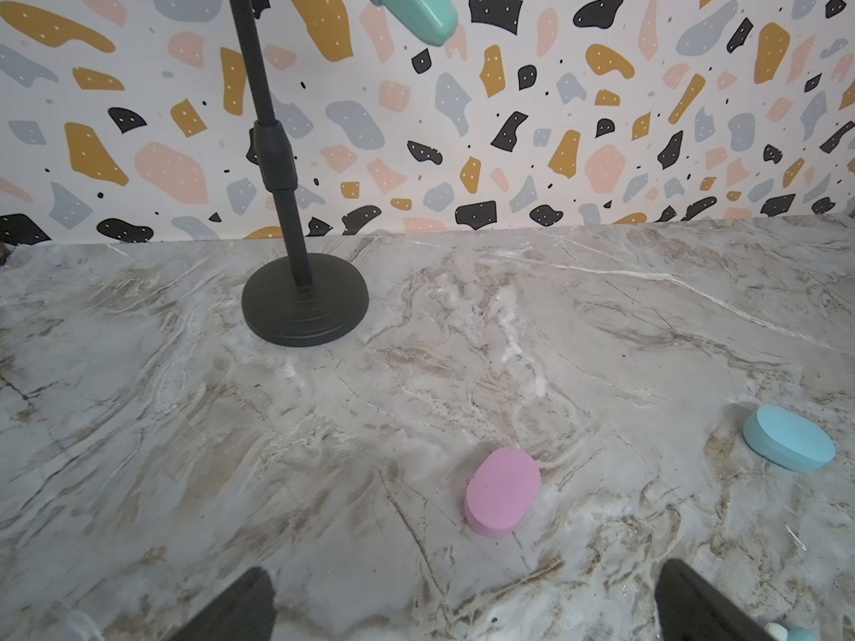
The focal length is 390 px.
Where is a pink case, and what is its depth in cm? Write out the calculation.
Position in the image: (502, 489)
Edges: (475, 530), (526, 454)
Span in pixels = sqrt((526 - 475)^2 + (530 - 454)^2) = 92 px
Actual span ≈ 6.0 cm
Depth = focal length * actual span / span in pixels = 390 * 6.0 / 92 = 25.4 cm
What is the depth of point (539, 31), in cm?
38.7
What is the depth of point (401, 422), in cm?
30.9
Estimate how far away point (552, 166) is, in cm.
49.5
